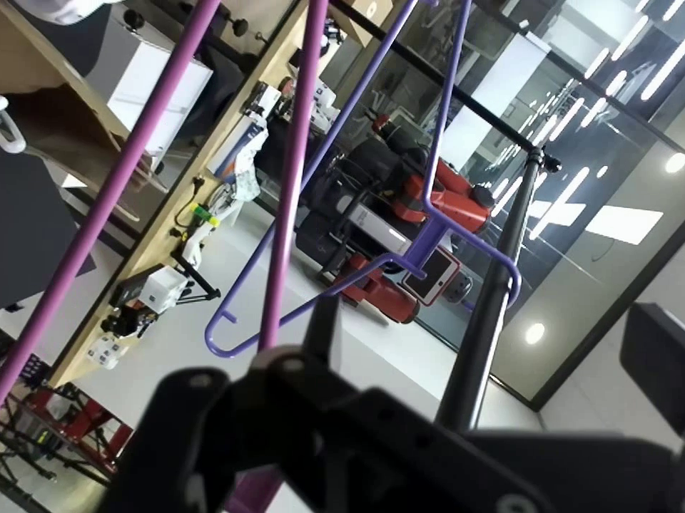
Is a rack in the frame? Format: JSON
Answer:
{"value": true}
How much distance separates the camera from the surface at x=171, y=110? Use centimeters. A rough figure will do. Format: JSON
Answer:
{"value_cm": 171}
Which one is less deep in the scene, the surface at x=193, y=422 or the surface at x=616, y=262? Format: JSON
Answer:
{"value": "surface at x=193, y=422"}
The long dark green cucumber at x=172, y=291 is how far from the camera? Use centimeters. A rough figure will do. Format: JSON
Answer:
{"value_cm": null}
